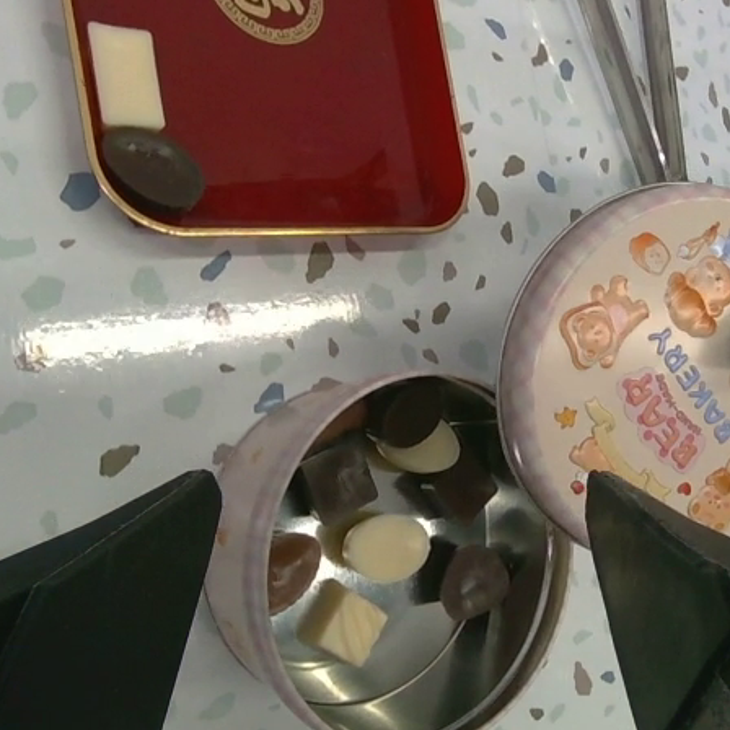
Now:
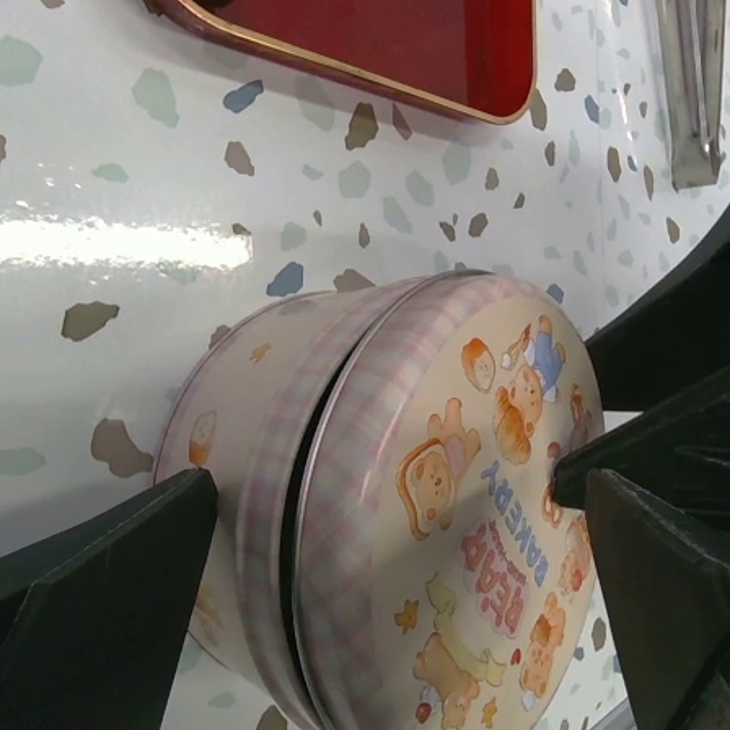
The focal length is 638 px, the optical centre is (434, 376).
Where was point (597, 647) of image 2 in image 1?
hidden
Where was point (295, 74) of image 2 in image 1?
[256, 236]
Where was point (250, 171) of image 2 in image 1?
[228, 322]
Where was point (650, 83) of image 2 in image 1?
[610, 140]
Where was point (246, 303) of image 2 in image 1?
[239, 423]
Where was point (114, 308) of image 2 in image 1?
[136, 447]
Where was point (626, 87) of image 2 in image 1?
[582, 151]
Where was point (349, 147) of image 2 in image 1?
[310, 280]
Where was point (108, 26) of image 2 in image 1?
[107, 247]
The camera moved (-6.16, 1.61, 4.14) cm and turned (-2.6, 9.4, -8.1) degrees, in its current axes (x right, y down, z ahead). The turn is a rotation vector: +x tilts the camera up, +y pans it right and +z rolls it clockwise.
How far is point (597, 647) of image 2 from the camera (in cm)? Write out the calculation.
Match in image 1: hidden, so can't triangulate
Depth: about 34.6 cm
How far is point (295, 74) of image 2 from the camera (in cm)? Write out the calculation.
Match in image 1: (256, 236)
Lens distortion: small
With the camera's turn undone = (256, 236) rotated by (2.6, -9.4, 8.1) degrees = (160, 163)
Disparity in x = 160 - 295 = -135 px
Pixels from centre = 160 - 434 = -274 px
Depth = (focal length * move right - pixels from centre * move ahead) / disparity = (638 * (-6.16) - (-274) * 4.14) / (-135) = (-3930.08 - (-1134.36)) / (-135) = -2795.72 / (-135) = 20.7 cm
